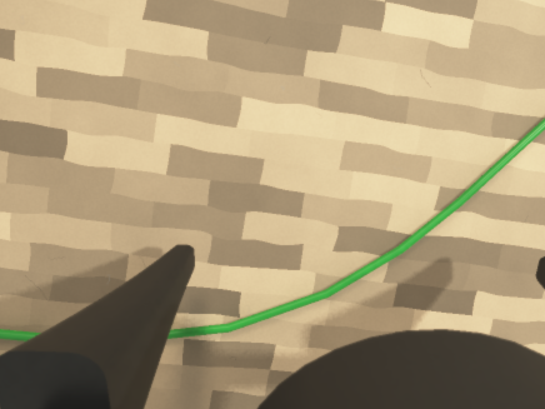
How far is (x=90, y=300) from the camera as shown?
0.539 ft

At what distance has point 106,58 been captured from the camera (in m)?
0.15

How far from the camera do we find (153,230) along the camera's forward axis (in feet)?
0.53

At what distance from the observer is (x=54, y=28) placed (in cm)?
14.5

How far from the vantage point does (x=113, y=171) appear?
0.16 meters

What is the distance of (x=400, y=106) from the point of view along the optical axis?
15.6cm

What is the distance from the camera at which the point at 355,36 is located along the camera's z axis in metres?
0.15

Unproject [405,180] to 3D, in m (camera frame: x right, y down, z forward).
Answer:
(0.049, -0.009, 0.161)

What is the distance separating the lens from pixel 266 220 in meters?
0.16

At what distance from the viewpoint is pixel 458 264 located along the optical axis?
0.17 metres
